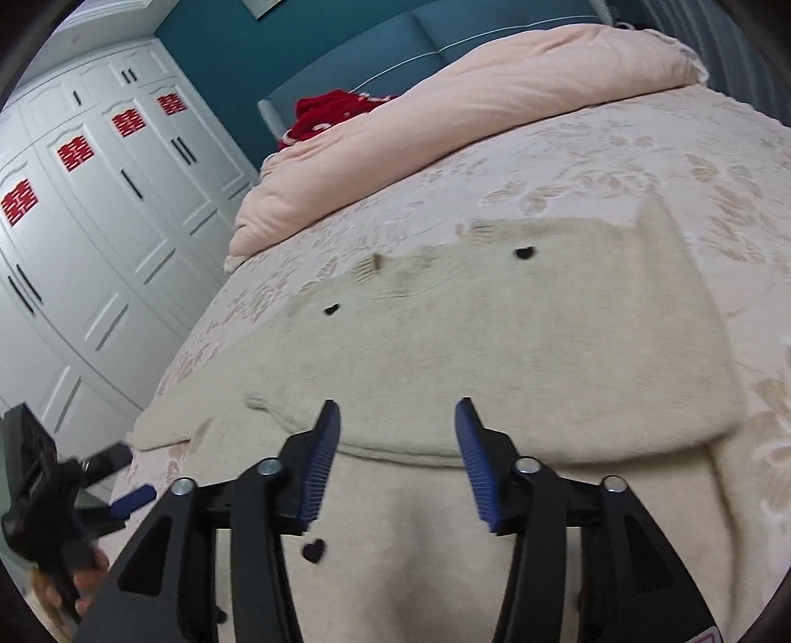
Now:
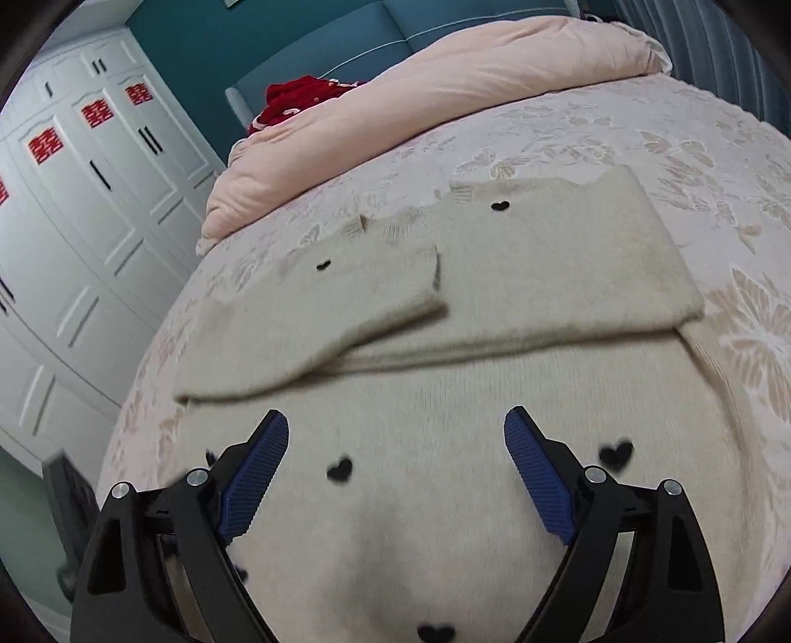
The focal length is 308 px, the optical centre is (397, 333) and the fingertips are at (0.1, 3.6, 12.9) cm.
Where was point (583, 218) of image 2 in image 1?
[619, 277]
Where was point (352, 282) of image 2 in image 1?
[355, 338]
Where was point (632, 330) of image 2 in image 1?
[652, 446]
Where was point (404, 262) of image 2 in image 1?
[410, 320]
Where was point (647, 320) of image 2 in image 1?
[673, 433]
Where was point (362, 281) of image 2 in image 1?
[363, 339]
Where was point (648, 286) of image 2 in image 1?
[683, 384]
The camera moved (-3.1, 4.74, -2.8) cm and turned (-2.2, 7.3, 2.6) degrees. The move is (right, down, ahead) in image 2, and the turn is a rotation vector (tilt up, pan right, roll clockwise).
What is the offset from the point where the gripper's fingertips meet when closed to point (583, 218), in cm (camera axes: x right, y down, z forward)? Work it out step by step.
Same point in image 1: (619, 277)
Lens distortion: too large to triangulate
Estimated depth ≈ 22.2 cm
Right of the camera ≈ 16.5 cm
Down from the camera ≈ -10.1 cm
From the fingertips = (right, down, depth) - fingertips = (16.5, -10.1, 22.2) - (0.1, 3.6, 12.9) = (16.4, -13.7, 9.3) cm
Between the fingers? no
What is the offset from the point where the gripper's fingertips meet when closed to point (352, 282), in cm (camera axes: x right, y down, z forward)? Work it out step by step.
Same point in image 1: (355, 338)
Lens distortion: small
With the camera's turn undone = (355, 338) rotated by (2.2, -7.3, -2.6) degrees = (314, 329)
Parallax in y = 329 - 282 = 47 px
Pixels from centre = 329 - 333 = -4 px
Depth = (focal length · move down - pixels from centre · move ahead) / parallax = (308 · 4.74 - (-4) · (-2.8)) / 47 = (1459.92 - 11.2) / 47 = 1448.72 / 47 = 30.8 cm
Right of the camera = (x - centre x) · depth / focal length = (352 - 397) · 30.8 / 308 = -4.5 cm
Down from the camera = (y - centre y) · depth / focal length = (282 - 333) · 30.8 / 308 = -5.1 cm
From the fingertips = (right, down, depth) - fingertips = (-4.5, -5.1, 30.8) - (0.1, 3.6, 12.9) = (-4.6, -8.7, 17.9) cm
Between the fingers? no
